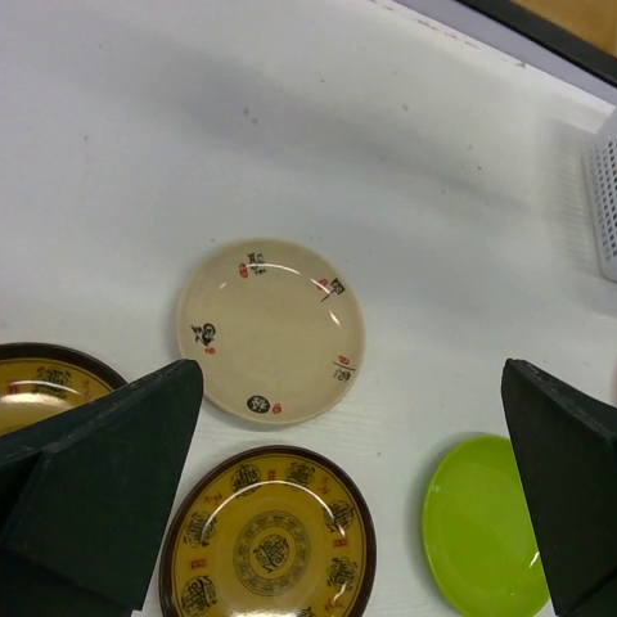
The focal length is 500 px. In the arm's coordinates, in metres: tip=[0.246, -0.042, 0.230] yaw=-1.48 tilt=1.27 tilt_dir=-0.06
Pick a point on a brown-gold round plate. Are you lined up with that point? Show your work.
Brown-gold round plate: at (270, 536)
Where the gripper would land, going straight down: (215, 444)
Error right in the picture ≈ 0.044 m
Error up in the picture ≈ -0.062 m
Picture right, in the arm's axes = (cos(yaw), sin(yaw)) = (cos(-1.48), sin(-1.48)) = (0.091, -0.996)
Picture up, in the arm's axes = (-sin(yaw), cos(yaw)) = (0.996, 0.091)
Move = error right × picture right + error up × picture up = 0.044 × (0.091, -0.996) + (-0.062) × (0.996, 0.091) = (-0.058, -0.049) m
Goal = tip + move = (0.246, -0.042) + (-0.058, -0.049) = (0.188, -0.091) m
Length of the move = √((-0.058)² + (-0.049)²) = 0.076 m
Lined up (within 0.02 m)? 0.076 ≥ 0.02, so no
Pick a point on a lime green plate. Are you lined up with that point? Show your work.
Lime green plate: at (478, 536)
Where the gripper would land, going straight down: (215, 444)
Error right in the picture ≈ 0.223 m
Error up in the picture ≈ -0.068 m
Picture right, in the arm's axes = (cos(yaw), sin(yaw)) = (cos(-1.48), sin(-1.48)) = (0.091, -0.996)
Picture up, in the arm's axes = (-sin(yaw), cos(yaw)) = (0.996, 0.091)
Move = error right × picture right + error up × picture up = 0.223 × (0.091, -0.996) + (-0.068) × (0.996, 0.091) = (-0.047, -0.228) m
Goal = tip + move = (0.246, -0.042) + (-0.047, -0.228) = (0.199, -0.270) m
Length of the move = √((-0.047)² + (-0.228)²) = 0.233 m
Lined up (within 0.02 m)? 0.233 ≥ 0.02, so no
